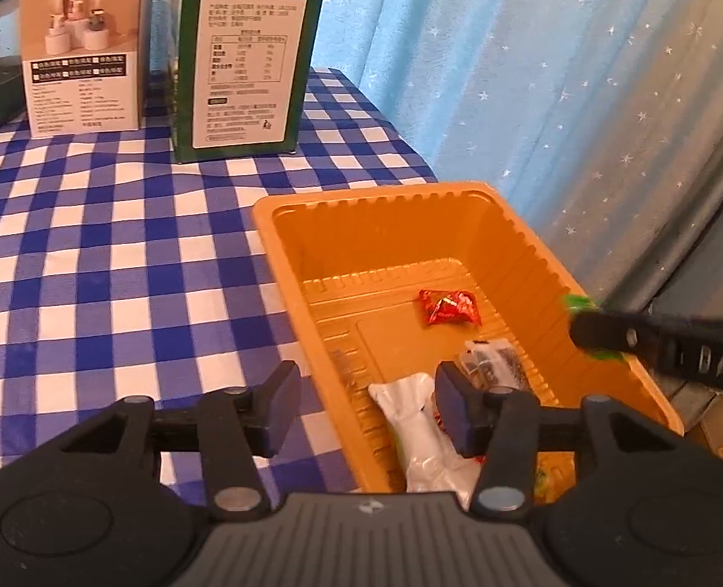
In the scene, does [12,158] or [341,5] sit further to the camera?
[341,5]

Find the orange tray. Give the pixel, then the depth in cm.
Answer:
[286, 266], 26.3 cm

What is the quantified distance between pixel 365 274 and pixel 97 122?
335 millimetres

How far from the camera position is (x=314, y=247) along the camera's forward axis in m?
0.328

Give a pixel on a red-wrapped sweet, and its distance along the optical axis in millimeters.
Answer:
[449, 306], 339 millimeters

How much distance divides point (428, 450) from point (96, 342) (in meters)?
0.221

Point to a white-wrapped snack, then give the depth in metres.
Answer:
[419,422], 0.257 metres

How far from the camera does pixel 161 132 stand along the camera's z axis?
0.430 meters

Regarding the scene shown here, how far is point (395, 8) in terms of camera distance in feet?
2.104

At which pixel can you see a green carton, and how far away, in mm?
[244,61], 350 mm

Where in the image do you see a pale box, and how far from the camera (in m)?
[84, 55], 0.341 m

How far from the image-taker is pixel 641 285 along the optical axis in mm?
1089

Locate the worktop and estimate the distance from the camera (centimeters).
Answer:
(81, 254), 30.2 centimeters

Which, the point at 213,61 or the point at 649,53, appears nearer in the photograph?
the point at 213,61

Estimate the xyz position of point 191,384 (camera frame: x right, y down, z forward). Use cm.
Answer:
(-10.6, 5.8, 26.6)

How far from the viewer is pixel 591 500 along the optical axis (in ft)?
0.186

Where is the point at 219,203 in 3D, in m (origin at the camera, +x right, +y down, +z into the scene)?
(-0.124, -0.077, 0.372)

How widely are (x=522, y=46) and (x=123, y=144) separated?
0.651 meters

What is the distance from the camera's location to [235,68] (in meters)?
0.351

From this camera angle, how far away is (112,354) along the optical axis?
26.1 centimetres

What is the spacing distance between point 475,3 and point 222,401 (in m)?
0.748

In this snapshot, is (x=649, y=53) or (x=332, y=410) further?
(x=649, y=53)
